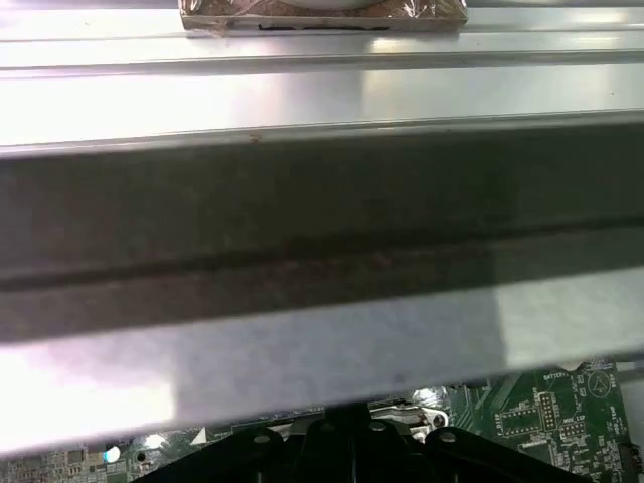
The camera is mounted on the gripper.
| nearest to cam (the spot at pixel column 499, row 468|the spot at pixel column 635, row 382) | spot at pixel column 499, row 468 |
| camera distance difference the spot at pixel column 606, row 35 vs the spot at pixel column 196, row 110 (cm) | 4 |
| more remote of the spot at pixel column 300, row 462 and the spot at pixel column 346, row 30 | spot at pixel column 346, row 30 |
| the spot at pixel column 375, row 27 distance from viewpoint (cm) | 23 |
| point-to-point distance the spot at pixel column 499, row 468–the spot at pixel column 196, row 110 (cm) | 20 |
